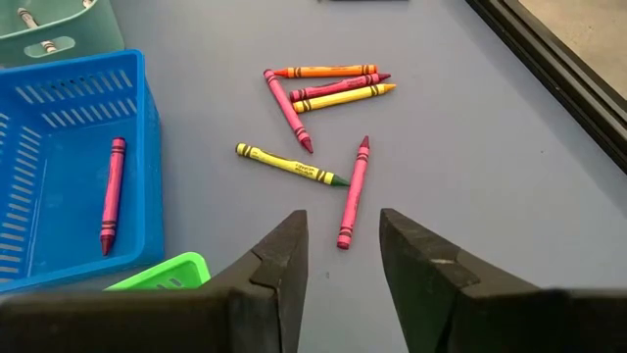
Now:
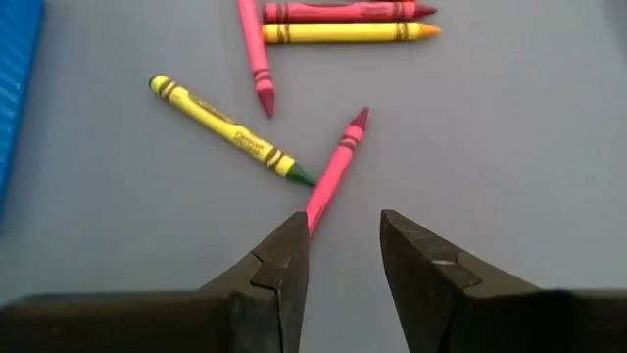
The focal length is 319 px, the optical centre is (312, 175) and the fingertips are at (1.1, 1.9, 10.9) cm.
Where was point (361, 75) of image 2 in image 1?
[358, 119]
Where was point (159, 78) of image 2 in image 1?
[240, 145]
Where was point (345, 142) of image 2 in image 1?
[360, 157]
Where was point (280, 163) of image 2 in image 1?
[326, 177]
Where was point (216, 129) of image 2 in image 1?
[282, 167]
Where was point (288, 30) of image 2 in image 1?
[309, 103]
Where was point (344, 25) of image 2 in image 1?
[340, 94]
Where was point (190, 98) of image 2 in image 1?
[262, 151]
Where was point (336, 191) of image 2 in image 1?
[363, 187]
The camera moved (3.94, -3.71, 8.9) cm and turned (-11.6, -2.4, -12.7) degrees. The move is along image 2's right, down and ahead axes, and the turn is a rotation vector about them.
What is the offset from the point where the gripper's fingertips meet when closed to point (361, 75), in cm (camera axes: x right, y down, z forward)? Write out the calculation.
In image 1: (358, 119)
Lens distortion: small
With the camera's turn undone = (358, 119) rotated by (11.6, 2.4, 12.7) degrees = (394, 63)
Shift in x = 394 - 361 = 33 px
Pixels from centre = 394 - 312 = 82 px
Depth = (focal length * move right - pixels from centre * move ahead) / shift = (319 * 3.94 - 82 * 8.9) / 33 = (1256.86 - 729.8) / 33 = 527.06 / 33 = 16.0 cm
Right of the camera = (x - centre x) * depth / focal length = (361 - 312) * 16.0 / 319 = 2.5 cm
Down from the camera = (y - centre y) * depth / focal length = (75 - 175) * 16.0 / 319 = -5.0 cm
From the fingertips = (right, down, depth) - fingertips = (2.5, -5.0, 16.0) - (1.1, 1.9, 10.9) = (1.4, -6.9, 5.1) cm
Between the fingers? no
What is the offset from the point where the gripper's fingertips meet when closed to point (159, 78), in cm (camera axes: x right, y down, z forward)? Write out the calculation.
In image 1: (240, 145)
Lens distortion: small
With the camera's turn undone = (240, 145) rotated by (11.6, 2.4, 12.7) degrees = (267, 64)
Shift in x = 267 - 159 = 108 px
Pixels from centre = 267 - 312 = -45 px
Depth = (focal length * move right - pixels from centre * move ahead) / shift = (319 * 3.94 - (-45) * 8.9) / 108 = (1256.86 - (-400.5)) / 108 = 1657.36 / 108 = 15.3 cm
Right of the camera = (x - centre x) * depth / focal length = (159 - 312) * 15.3 / 319 = -7.3 cm
Down from the camera = (y - centre y) * depth / focal length = (78 - 175) * 15.3 / 319 = -4.7 cm
From the fingertips = (right, down, depth) - fingertips = (-7.3, -4.7, 15.3) - (1.1, 1.9, 10.9) = (-8.4, -6.6, 4.4) cm
Between the fingers? no
